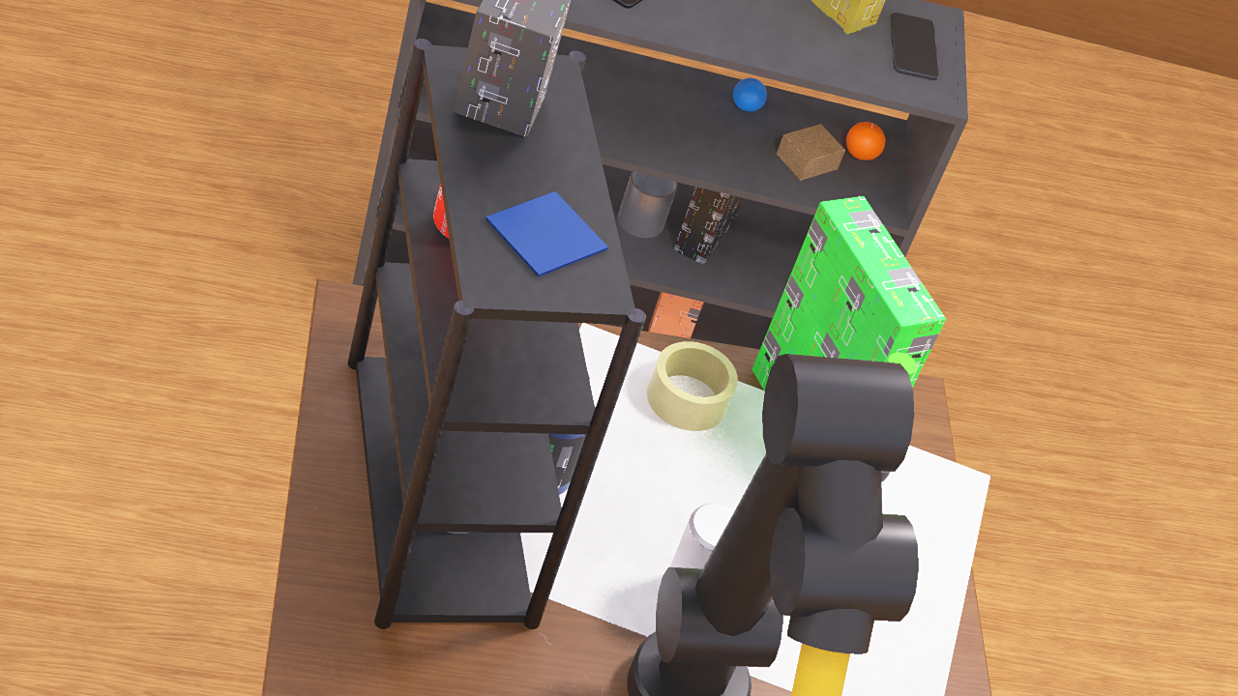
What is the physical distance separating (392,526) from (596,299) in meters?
0.474

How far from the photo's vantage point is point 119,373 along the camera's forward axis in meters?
3.550

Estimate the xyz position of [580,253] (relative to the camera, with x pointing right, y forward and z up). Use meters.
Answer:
(-0.034, 1.917, 0.085)

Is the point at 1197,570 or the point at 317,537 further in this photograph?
the point at 1197,570

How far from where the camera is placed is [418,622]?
2.177 meters

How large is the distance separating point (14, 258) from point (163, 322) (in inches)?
11.19

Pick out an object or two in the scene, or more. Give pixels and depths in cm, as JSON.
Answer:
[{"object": "tile", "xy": [546, 233], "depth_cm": 192.5}]

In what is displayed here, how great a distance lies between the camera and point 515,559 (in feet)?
7.368

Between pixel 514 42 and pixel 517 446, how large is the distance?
0.433 m

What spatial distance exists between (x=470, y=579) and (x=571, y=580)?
11.3 cm

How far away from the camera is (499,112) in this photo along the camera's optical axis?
2001mm

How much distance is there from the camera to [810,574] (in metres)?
1.800

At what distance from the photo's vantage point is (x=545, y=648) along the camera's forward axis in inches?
86.31

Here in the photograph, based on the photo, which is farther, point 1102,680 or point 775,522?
point 1102,680

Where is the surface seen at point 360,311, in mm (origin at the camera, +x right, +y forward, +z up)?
(-283, 2332, 40)

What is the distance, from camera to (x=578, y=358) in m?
2.044

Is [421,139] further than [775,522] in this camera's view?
Yes

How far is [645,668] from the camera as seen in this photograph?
7.084 ft
